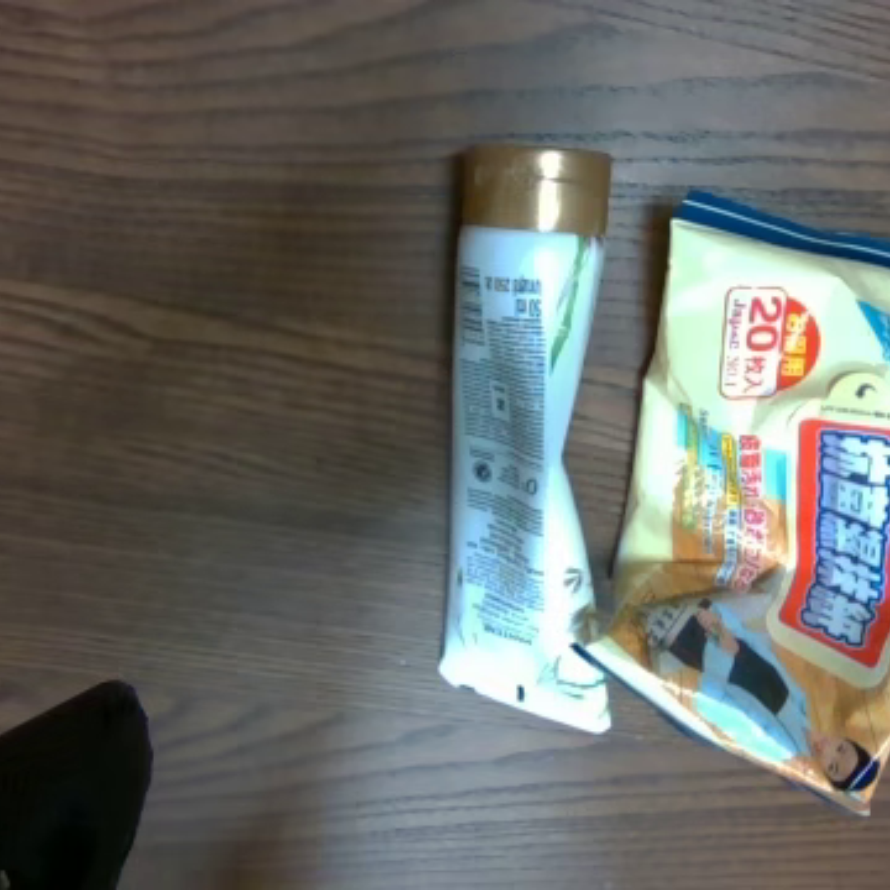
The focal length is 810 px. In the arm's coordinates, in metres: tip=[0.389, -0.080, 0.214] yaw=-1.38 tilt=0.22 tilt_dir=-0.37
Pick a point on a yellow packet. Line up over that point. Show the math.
Yellow packet: pixel (804, 391)
Going straight down, the gripper lands at: (488, 405)
Offset right in the picture ≈ 0.109 m
Offset up in the picture ≈ 0.003 m
Picture right, in the arm's axes = (cos(yaw), sin(yaw)) = (cos(-1.38), sin(-1.38)) = (0.190, -0.982)
Picture up, in the arm's axes = (-sin(yaw), cos(yaw)) = (0.982, 0.190)
Move = offset right × picture right + offset up × picture up = 0.109 × (0.190, -0.982) + 0.003 × (0.982, 0.190) = (0.024, -0.106) m
Target = tip + move = (0.389, -0.080) + (0.024, -0.106) = (0.413, -0.186) m
Length of the move = √(0.024² + (-0.106)²) = 0.109 m
Lined up before moving (within 0.02 m)? 0.109 ≥ 0.02, so no
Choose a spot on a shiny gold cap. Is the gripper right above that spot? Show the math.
Shiny gold cap: pixel (535, 186)
Going straight down, the gripper lands at: (488, 405)
Offset right in the picture ≈ 0.014 m
Offset up in the picture ≈ 0.070 m
Picture right, in the arm's axes = (cos(yaw), sin(yaw)) = (cos(-1.38), sin(-1.38)) = (0.190, -0.982)
Picture up, in the arm's axes = (-sin(yaw), cos(yaw)) = (0.982, 0.190)
Move = offset right × picture right + offset up × picture up = 0.014 × (0.190, -0.982) + 0.070 × (0.982, 0.190) = (0.071, 0.000) m
Target = tip + move = (0.389, -0.080) + (0.071, 0.000) = (0.460, -0.080) m
Length of the move = √(0.071² + 0.000²) = 0.071 m
Lined up (within 0.02 m)? 0.071 ≥ 0.02, so no
